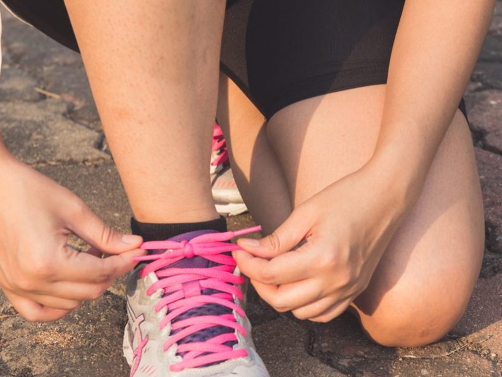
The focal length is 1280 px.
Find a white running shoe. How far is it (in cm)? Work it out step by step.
Position in the image: (224, 178)
Edge pixels: (213, 125), (231, 215)
Span in the image = √((231 − 213)² + (215 − 125)²) = 92 px
Real span ≈ 9.0 cm
Distance from the camera = focal length × real span ÷ span in the image = 1280 × 9.0 ÷ 92 = 125.2 cm
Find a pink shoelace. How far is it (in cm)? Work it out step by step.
Position in the image: (194, 297)
Edge pixels: (192, 238), (206, 363)
Span in the image = √((206 − 192)² + (363 − 238)²) = 126 px
Real span ≈ 9.3 cm
Distance from the camera = focal length × real span ÷ span in the image = 1280 × 9.3 ÷ 126 = 94.5 cm
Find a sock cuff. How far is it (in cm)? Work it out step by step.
Position in the image: (175, 229)
Edge pixels: (131, 231), (226, 225)
Span in the image = √((226 − 131)² + (231 − 225)²) = 95 px
Real span ≈ 7.2 cm
Distance from the camera = focal length × real span ÷ span in the image = 1280 × 7.2 ÷ 95 = 97.0 cm
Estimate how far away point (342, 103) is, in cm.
107.2
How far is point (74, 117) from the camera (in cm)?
151.9
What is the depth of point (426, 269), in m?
1.020
